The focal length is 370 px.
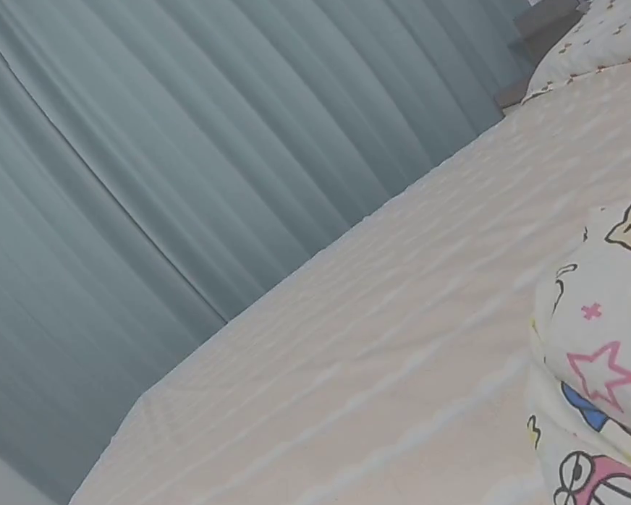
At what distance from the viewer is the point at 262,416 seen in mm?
387

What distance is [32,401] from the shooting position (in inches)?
58.72

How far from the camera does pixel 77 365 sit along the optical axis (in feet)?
4.83

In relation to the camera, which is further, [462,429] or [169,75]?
[169,75]

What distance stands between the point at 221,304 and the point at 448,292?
47.40 inches

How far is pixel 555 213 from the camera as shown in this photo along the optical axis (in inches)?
13.37

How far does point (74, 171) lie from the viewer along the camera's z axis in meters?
1.33

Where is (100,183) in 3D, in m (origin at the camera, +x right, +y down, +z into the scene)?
(-0.801, -0.290, 1.343)

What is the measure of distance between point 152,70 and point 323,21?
0.61 m

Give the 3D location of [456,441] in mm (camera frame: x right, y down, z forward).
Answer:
(82, 105, 186)

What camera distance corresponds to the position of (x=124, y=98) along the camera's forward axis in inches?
50.98

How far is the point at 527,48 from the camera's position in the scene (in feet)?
4.23

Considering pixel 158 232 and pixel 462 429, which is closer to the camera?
pixel 462 429

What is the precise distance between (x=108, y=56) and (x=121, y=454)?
4.393 ft

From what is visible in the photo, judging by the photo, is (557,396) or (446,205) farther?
(446,205)

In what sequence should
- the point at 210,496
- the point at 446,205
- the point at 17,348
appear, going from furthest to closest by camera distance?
1. the point at 17,348
2. the point at 446,205
3. the point at 210,496

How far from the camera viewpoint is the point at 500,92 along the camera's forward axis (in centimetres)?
136.7

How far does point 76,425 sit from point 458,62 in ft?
7.52

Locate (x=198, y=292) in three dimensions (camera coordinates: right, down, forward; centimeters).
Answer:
(-45.0, 14.3, 141.7)

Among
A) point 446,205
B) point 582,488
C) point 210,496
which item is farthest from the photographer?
point 446,205

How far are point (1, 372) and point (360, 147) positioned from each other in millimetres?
1911

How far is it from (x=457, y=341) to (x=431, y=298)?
0.10m

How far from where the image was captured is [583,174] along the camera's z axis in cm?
37.3
